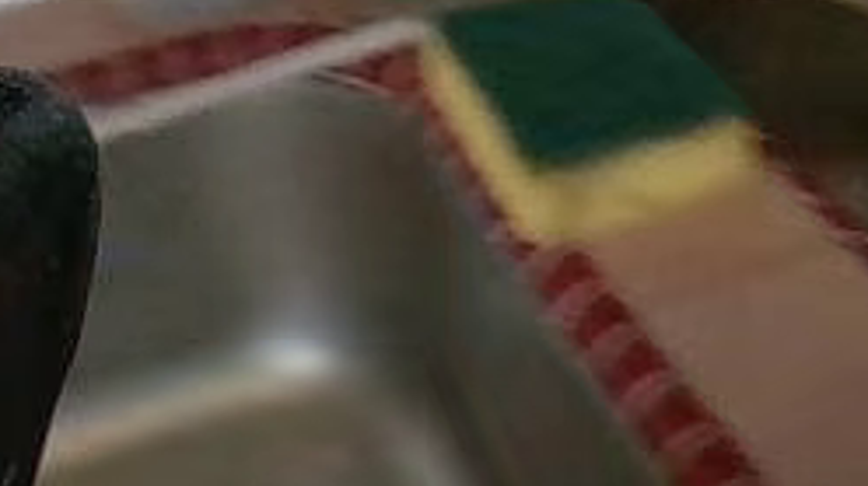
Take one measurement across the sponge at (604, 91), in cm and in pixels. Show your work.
Physical span ≈ 7.3 cm
Opposite edges: (471, 158), (690, 49)
Span in pixels = sqrt((690 - 471)^2 + (158 - 49)^2) = 245 px
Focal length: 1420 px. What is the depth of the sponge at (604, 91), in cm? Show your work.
Depth = focal length * physical span / span in pixels = 1420 * 7.3 / 245 = 42.3 cm
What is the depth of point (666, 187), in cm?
39.4
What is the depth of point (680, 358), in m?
0.346
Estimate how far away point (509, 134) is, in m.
0.396
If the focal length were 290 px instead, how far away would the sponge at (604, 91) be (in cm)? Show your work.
Depth = focal length * physical span / span in pixels = 290 * 7.3 / 245 = 8.6 cm
